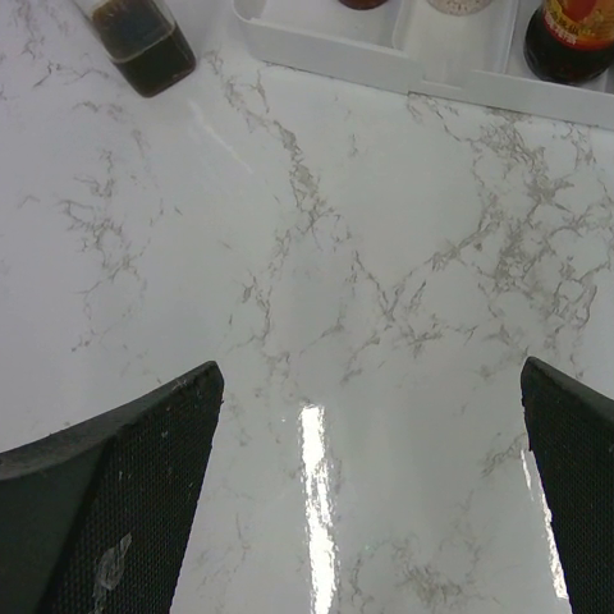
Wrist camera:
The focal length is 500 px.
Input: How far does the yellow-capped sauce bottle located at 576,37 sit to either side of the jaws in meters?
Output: right by 0.133 meters
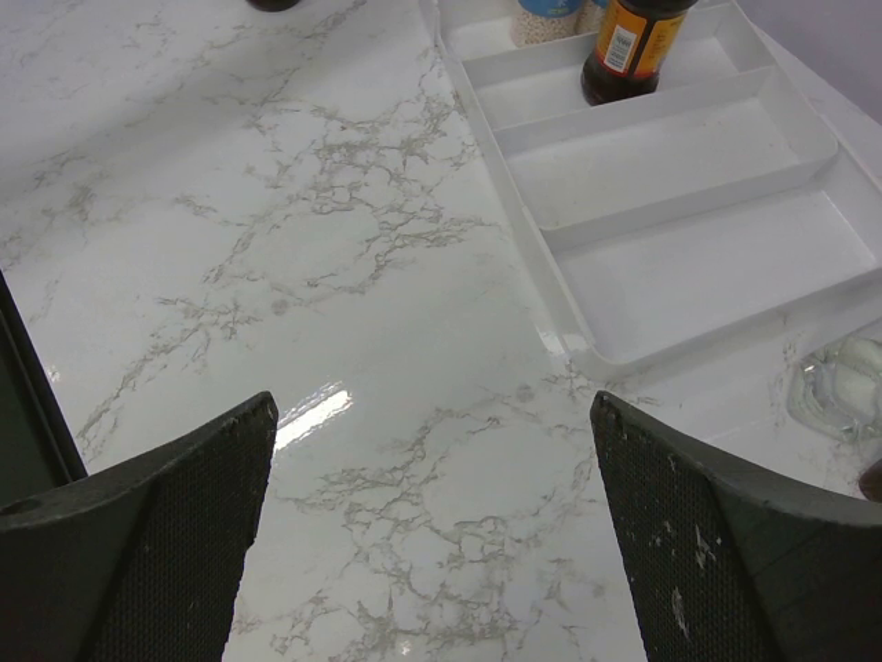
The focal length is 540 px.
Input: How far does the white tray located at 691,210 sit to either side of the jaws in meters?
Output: right by 0.206 meters
